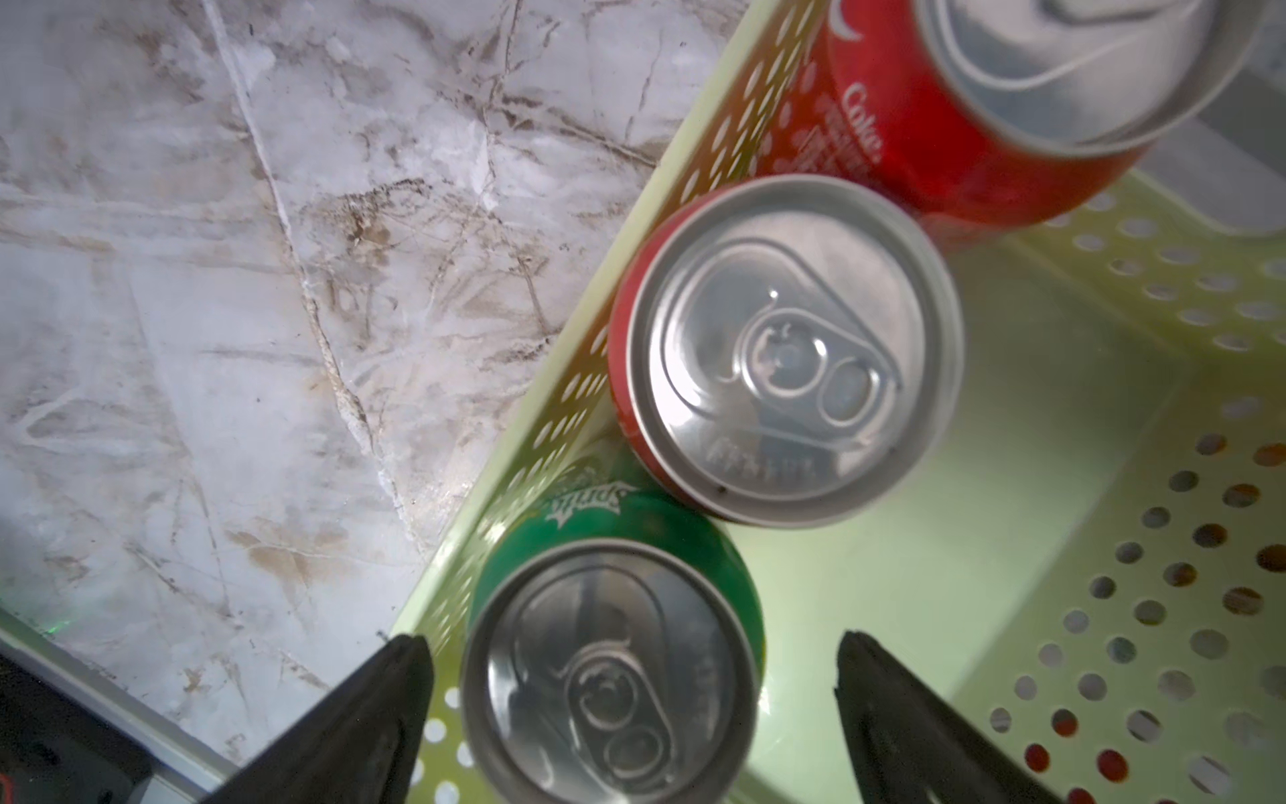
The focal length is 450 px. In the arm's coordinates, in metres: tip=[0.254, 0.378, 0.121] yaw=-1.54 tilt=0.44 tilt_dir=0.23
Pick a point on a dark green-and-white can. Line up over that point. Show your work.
Dark green-and-white can: at (613, 654)
Spot straight below the gripper: (636, 657)
Offset right in the picture ≈ -0.003 m
Offset up in the picture ≈ 0.007 m
Picture right, in the arm's axes = (cos(yaw), sin(yaw)) = (cos(-1.54), sin(-1.54)) = (0.031, -1.000)
Picture up, in the arm's axes = (-sin(yaw), cos(yaw)) = (1.000, 0.031)
Move = offset right * picture right + offset up * picture up = -0.003 * (0.031, -1.000) + 0.007 * (1.000, 0.031) = (0.007, 0.003) m
Target = tip + move = (0.254, 0.378) + (0.007, 0.003) = (0.261, 0.381) m
Distance to move = sqrt(0.007^2 + 0.003^2) = 0.008 m
Lined up before moving (within 0.02 m)? 0.008 < 0.02, so yes
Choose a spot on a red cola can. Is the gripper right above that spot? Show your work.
Red cola can: at (788, 327)
Spot straight below the gripper: (636, 657)
Offset right in the picture ≈ 0.026 m
Offset up in the picture ≈ 0.062 m
Picture right, in the arm's axes = (cos(yaw), sin(yaw)) = (cos(-1.54), sin(-1.54)) = (0.031, -1.000)
Picture up, in the arm's axes = (-sin(yaw), cos(yaw)) = (1.000, 0.031)
Move = offset right * picture right + offset up * picture up = 0.026 * (0.031, -1.000) + 0.062 * (1.000, 0.031) = (0.063, -0.024) m
Target = tip + move = (0.254, 0.378) + (0.063, -0.024) = (0.317, 0.354) m
Distance to move = sqrt(0.063^2 + (-0.024)^2) = 0.067 m
Lined up (within 0.02 m)? 0.067 >= 0.02, so no
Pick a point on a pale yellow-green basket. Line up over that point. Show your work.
Pale yellow-green basket: at (1065, 573)
Spot straight below the gripper: (636, 657)
Offset right in the picture ≈ 0.162 m
Offset up in the picture ≈ -0.016 m, after correcting for the viewing angle (in raw pixels, the point is above the landing spot)
Picture right, in the arm's axes = (cos(yaw), sin(yaw)) = (cos(-1.54), sin(-1.54)) = (0.031, -1.000)
Picture up, in the arm's axes = (-sin(yaw), cos(yaw)) = (1.000, 0.031)
Move = offset right * picture right + offset up * picture up = 0.162 * (0.031, -1.000) + (-0.016) * (1.000, 0.031) = (-0.011, -0.162) m
Target = tip + move = (0.254, 0.378) + (-0.011, -0.162) = (0.243, 0.216) m
Distance to move = sqrt((-0.011)^2 + (-0.162)^2) = 0.162 m
Lined up before moving (within 0.02 m)? 0.162 >= 0.02, so no
